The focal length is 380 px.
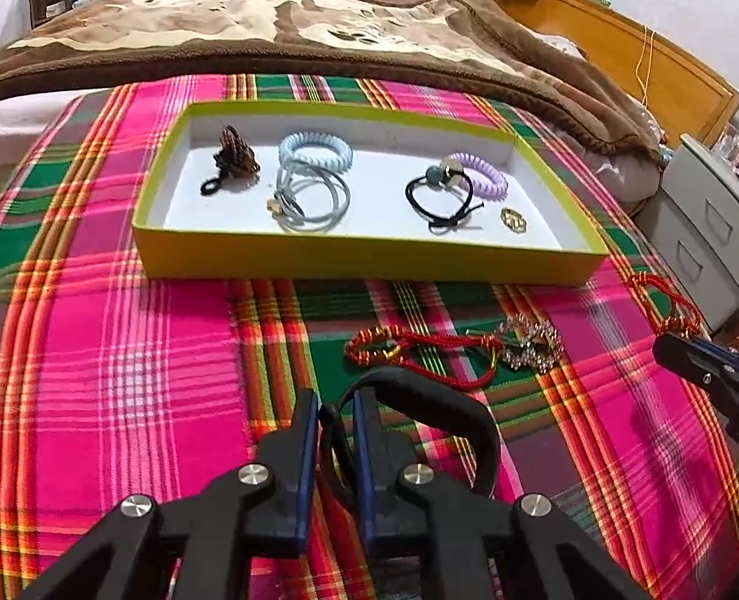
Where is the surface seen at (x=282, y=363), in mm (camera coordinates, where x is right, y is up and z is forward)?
(-37, -27, 160)

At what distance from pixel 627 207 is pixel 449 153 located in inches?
29.93

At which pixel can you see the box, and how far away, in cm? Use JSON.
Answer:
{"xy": [371, 261], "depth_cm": 18.6}

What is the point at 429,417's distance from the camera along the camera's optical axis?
125 millimetres

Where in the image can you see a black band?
(439, 408)

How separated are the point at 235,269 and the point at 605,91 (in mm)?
1072

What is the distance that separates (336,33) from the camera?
77.7 cm

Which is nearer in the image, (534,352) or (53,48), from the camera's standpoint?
(534,352)

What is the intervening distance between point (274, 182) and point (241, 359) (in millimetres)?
128

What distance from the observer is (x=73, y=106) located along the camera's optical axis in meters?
0.267

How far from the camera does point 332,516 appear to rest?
12.5 centimetres

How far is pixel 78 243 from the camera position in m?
0.171

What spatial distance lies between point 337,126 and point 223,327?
0.614 feet

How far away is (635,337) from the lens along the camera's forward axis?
227mm

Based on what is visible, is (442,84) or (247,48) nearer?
(247,48)

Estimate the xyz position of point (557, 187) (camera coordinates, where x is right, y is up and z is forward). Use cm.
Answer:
(14.8, 8.6, 26.4)

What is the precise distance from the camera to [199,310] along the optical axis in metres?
0.165

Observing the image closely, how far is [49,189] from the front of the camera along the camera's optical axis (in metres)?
0.191

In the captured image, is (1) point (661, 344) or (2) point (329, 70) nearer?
(1) point (661, 344)
